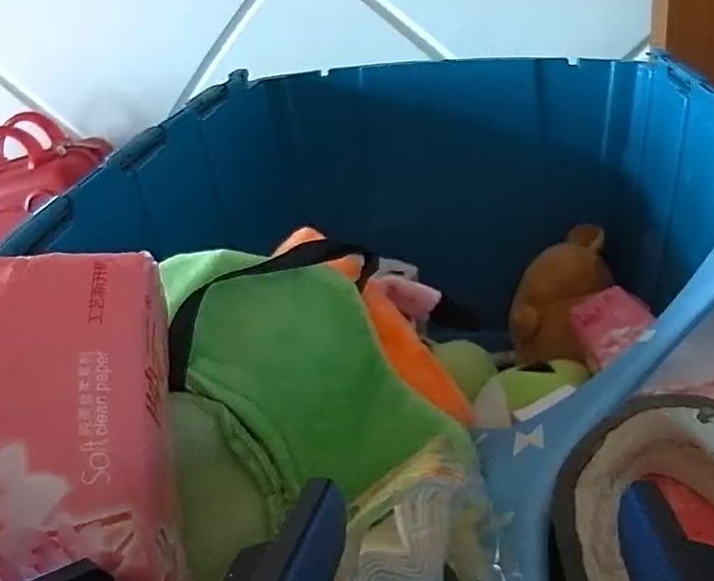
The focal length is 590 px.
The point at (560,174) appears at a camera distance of 21 in.
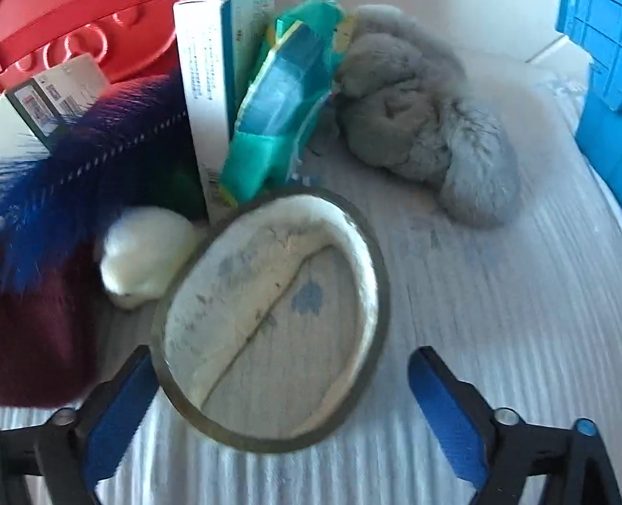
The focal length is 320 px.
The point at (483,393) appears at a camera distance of 5 in.
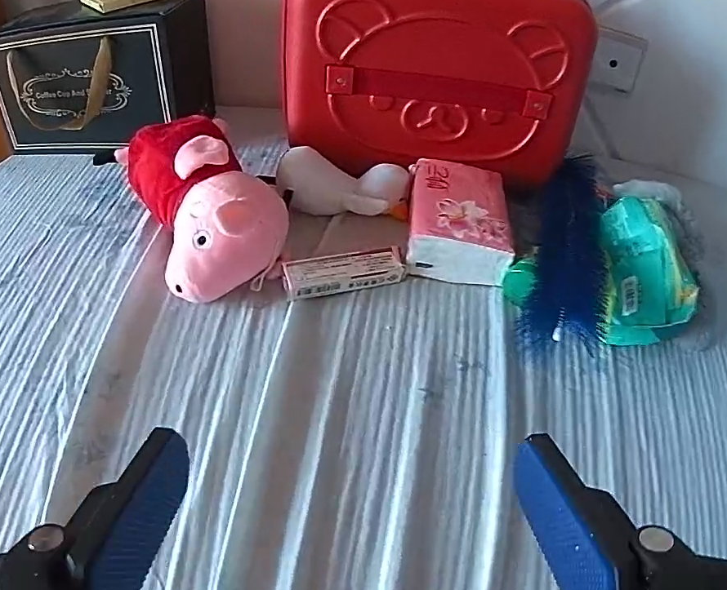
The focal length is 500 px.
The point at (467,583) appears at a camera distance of 11 in.
